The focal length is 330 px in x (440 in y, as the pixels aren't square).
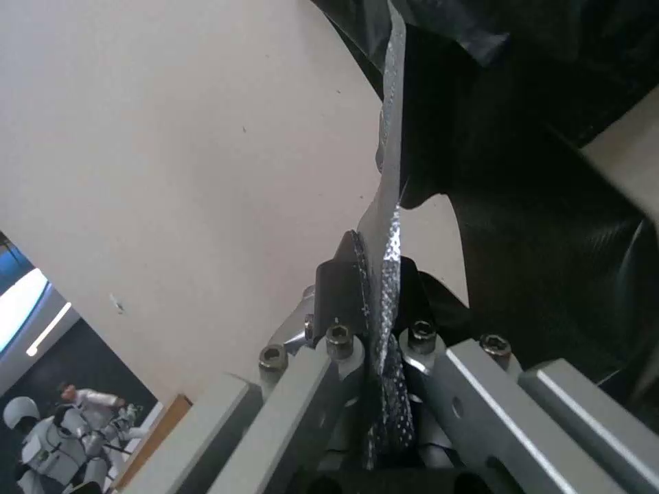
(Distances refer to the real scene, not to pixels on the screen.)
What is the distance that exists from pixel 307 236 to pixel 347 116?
205 mm

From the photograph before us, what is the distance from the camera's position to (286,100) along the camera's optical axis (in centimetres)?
50.1

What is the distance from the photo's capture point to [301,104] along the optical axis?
1.606ft

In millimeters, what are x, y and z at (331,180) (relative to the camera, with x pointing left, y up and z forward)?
(-3, 78, 528)

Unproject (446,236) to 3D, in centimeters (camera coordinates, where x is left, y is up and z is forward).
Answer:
(-16.7, 1.0, 47.4)

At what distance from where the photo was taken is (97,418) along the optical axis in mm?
2246

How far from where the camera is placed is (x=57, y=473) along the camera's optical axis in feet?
6.948

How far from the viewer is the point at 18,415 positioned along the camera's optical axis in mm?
2167

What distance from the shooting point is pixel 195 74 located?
554mm

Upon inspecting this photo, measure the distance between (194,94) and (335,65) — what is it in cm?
28.0

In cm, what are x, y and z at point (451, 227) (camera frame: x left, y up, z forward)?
(-17.0, 1.9, 46.3)

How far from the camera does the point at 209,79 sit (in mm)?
548

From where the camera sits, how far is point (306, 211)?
58.7 cm

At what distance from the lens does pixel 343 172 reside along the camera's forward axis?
1.675 ft
